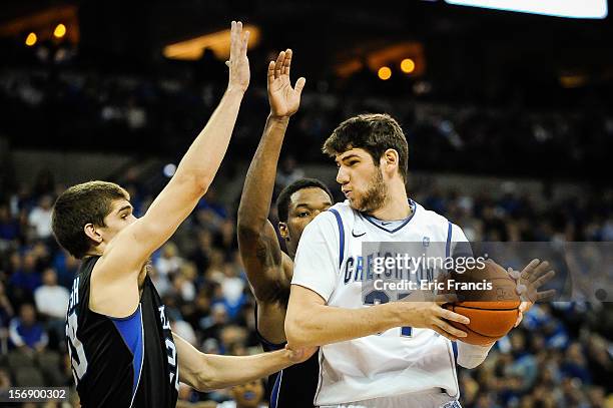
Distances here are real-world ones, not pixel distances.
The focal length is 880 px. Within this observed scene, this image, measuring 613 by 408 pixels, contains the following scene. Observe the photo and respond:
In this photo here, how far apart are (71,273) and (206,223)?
353cm

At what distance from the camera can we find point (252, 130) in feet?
61.2

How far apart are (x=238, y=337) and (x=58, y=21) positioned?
13.2 meters

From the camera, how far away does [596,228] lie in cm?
1947

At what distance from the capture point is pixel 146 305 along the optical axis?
405 centimetres

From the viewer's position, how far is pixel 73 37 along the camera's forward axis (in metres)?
22.8

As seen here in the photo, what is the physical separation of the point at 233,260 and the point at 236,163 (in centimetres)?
458

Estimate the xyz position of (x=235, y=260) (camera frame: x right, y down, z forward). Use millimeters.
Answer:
(-1119, 889, 13992)

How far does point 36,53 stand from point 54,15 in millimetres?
3561

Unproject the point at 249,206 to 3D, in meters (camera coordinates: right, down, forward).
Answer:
(-0.29, 0.01, 4.46)

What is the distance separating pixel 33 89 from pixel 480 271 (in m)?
15.8

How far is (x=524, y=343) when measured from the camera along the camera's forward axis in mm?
15008

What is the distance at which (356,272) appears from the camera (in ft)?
12.5

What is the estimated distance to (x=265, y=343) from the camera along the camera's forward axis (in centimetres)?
486

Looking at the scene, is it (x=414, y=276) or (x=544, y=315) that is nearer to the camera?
(x=414, y=276)

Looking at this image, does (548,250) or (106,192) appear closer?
(106,192)

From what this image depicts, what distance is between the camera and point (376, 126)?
13.1 feet

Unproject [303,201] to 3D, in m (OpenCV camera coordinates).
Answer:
(-0.01, -0.01, 4.98)

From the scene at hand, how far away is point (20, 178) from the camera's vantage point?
1725cm

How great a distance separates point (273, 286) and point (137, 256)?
3.70 feet

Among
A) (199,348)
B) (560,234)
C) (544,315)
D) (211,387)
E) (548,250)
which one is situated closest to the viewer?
(211,387)

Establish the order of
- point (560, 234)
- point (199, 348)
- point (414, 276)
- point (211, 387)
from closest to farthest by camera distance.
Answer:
point (414, 276) < point (211, 387) < point (199, 348) < point (560, 234)

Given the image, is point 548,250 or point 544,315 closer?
point 548,250
